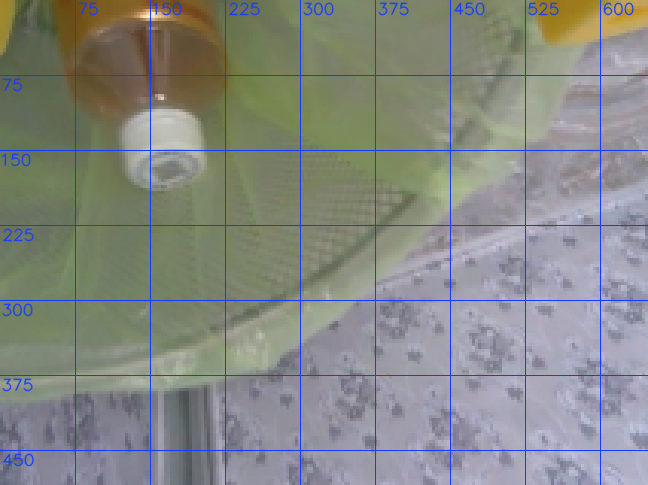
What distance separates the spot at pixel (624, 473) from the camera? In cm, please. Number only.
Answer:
39.0
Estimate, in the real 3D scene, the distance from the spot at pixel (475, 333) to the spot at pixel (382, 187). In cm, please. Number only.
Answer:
37.4
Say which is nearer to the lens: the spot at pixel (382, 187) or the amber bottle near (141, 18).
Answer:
spot at pixel (382, 187)
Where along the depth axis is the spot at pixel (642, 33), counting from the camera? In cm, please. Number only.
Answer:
45.9
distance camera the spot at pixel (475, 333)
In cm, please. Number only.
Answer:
50.4
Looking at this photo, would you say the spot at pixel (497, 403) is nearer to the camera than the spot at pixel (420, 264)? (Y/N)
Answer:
Y
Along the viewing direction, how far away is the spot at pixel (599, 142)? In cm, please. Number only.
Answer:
51.2
